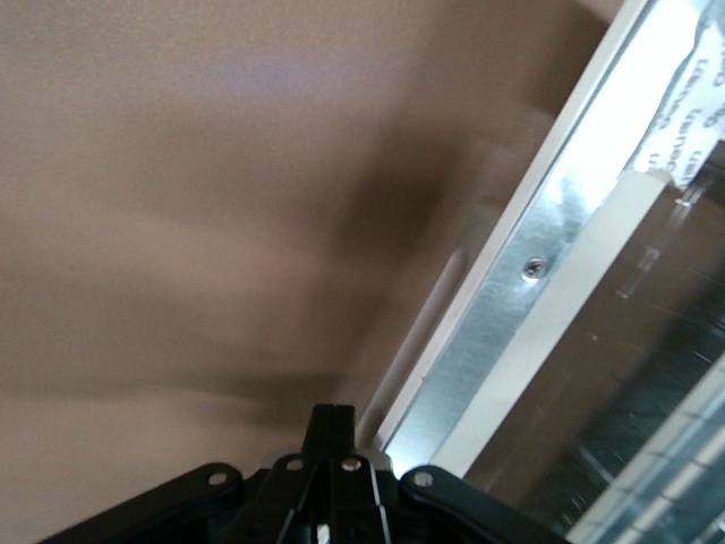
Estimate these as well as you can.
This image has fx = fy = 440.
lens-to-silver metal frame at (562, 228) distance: 4.5 inches
